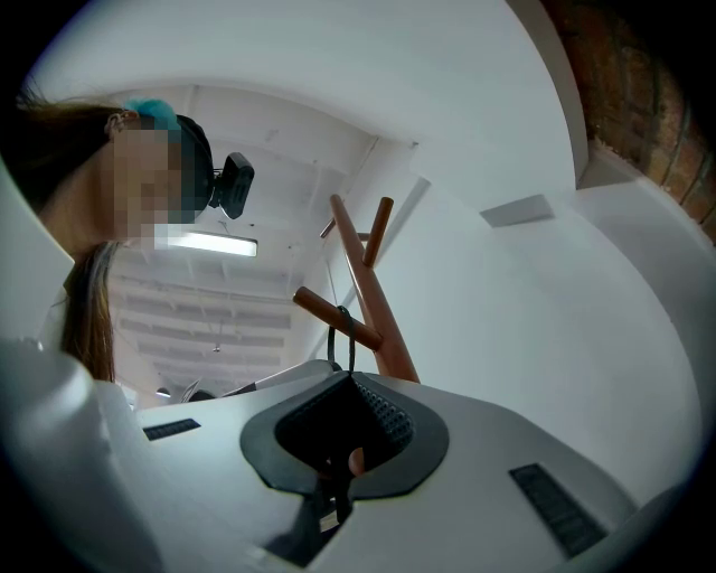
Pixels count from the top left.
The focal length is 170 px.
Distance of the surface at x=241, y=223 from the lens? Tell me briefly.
Relative to the camera, the surface at x=241, y=223 sits at a depth of 170.4 cm.
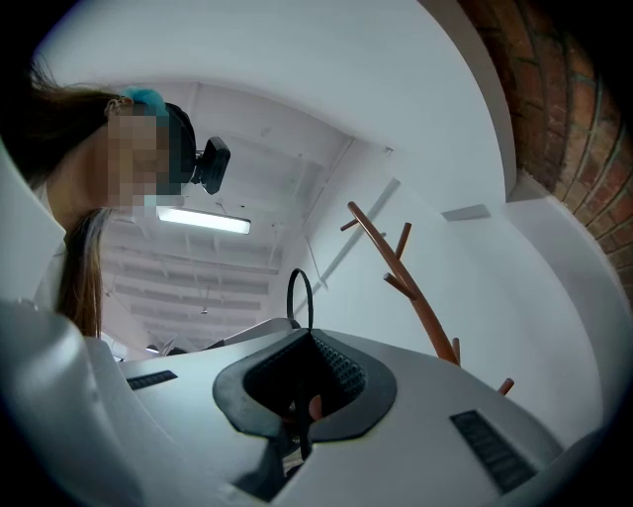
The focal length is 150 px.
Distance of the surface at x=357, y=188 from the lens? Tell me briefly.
Relative to the camera, the surface at x=357, y=188 sits at a depth of 129.5 cm.
